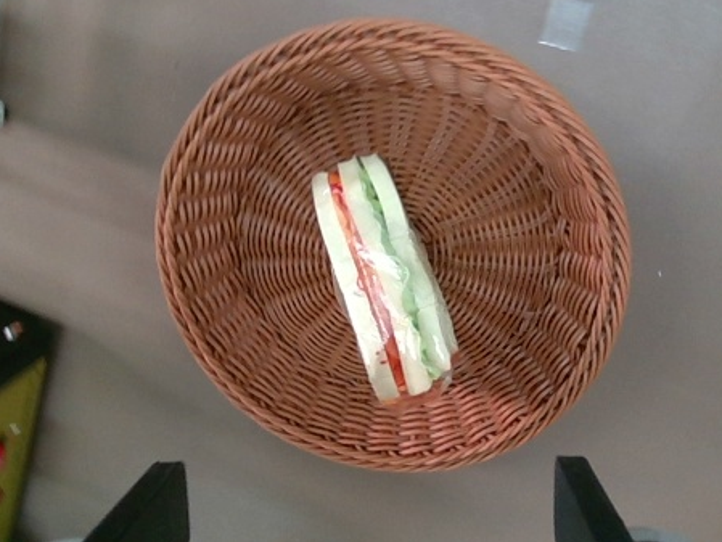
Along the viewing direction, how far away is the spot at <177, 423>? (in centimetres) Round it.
That's 53 cm.
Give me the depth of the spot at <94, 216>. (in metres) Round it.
0.48 m or so.
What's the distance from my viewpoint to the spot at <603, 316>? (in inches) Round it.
Estimated at 14 in.
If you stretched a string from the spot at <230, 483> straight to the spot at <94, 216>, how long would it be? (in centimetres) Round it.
~25 cm
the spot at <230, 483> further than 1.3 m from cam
No
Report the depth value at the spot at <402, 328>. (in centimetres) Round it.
I'd estimate 34 cm.
